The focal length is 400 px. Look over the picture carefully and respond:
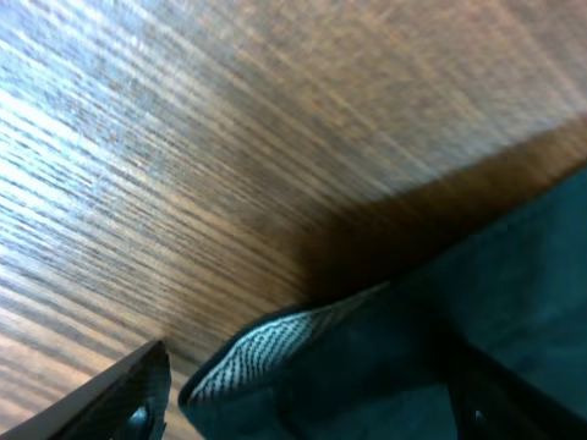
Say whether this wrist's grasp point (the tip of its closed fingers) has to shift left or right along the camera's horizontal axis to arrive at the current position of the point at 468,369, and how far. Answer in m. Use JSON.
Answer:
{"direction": "right", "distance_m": 0.034}

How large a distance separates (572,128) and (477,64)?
0.091ft

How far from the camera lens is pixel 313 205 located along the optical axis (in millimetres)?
87

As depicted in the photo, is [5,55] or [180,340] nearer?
[5,55]

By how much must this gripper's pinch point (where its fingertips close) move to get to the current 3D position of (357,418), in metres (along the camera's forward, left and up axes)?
(0.010, -0.013, -0.019)

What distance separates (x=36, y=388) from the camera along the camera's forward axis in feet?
0.343

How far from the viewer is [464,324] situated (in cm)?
9.6

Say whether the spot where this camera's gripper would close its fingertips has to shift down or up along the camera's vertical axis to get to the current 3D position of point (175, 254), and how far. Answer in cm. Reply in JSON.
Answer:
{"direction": "up", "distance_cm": 2.6}

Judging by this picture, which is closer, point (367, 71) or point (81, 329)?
point (367, 71)

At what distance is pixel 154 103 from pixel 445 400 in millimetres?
102

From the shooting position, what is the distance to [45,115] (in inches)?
3.01

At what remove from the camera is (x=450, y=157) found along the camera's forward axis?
3.32 inches

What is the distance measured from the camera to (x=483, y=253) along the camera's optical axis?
9.0 cm

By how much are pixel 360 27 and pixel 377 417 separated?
0.310 feet

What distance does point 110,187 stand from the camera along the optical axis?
83mm

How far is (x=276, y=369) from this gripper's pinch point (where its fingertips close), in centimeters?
0.9

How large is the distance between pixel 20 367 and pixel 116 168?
61mm

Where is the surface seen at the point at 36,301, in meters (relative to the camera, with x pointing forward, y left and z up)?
(0.093, 0.059, -0.019)

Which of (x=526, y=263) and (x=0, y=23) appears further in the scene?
(x=526, y=263)

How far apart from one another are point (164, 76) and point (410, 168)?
0.053 meters

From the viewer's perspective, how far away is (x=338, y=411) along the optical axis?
104 mm

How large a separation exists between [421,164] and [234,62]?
1.72 inches

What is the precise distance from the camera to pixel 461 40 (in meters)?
0.075

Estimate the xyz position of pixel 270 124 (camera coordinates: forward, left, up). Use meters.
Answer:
(0.079, 0.004, 0.019)

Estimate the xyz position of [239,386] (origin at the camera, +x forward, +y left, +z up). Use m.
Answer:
(0.101, 0.014, -0.042)
